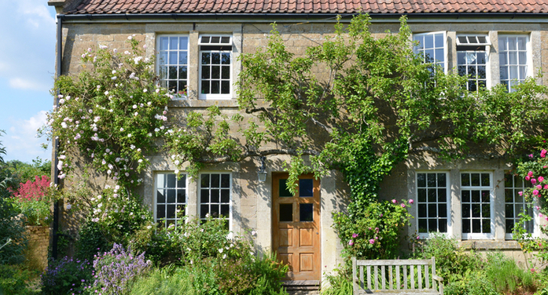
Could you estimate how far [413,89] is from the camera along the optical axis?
371 inches

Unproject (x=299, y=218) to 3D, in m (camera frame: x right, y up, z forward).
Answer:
(0.55, -1.54, 10.41)

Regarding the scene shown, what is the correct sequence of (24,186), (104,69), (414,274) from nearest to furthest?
(414,274), (104,69), (24,186)

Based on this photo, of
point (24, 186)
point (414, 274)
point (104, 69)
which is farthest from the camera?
point (24, 186)

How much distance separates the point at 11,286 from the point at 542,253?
9731 mm

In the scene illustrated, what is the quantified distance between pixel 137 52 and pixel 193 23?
1359 mm

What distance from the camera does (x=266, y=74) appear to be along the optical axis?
9.87m

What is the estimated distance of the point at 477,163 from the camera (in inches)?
398

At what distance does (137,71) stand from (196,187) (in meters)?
2.80

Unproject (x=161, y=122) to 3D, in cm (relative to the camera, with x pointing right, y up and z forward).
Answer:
(-238, 53, 1032)

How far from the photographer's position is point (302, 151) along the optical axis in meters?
9.80

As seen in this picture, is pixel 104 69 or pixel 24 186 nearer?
pixel 104 69

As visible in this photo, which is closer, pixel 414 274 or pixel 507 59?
pixel 414 274

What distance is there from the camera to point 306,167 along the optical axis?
971cm

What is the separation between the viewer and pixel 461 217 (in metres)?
10.1

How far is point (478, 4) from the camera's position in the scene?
10.4 meters

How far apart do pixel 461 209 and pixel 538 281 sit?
2059 millimetres

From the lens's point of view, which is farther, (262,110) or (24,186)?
(24,186)

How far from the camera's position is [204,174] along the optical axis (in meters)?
10.6

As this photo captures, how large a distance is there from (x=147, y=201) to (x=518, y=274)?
743 centimetres

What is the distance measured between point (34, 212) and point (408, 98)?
358 inches

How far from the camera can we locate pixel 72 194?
10212mm

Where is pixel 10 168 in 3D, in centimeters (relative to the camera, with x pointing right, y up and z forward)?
(-459, -36, 864)
